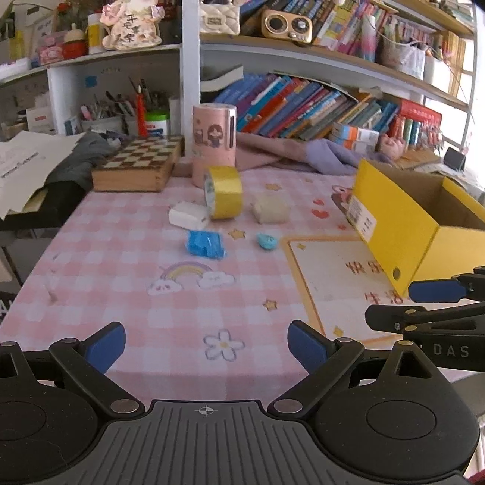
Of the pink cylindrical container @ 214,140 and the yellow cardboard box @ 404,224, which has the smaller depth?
The yellow cardboard box.
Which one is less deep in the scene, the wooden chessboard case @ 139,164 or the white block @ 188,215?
The white block.
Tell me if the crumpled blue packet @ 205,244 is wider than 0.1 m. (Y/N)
N.
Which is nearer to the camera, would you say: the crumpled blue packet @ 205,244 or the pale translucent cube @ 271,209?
The crumpled blue packet.
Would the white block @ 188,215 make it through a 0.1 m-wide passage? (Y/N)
Y.
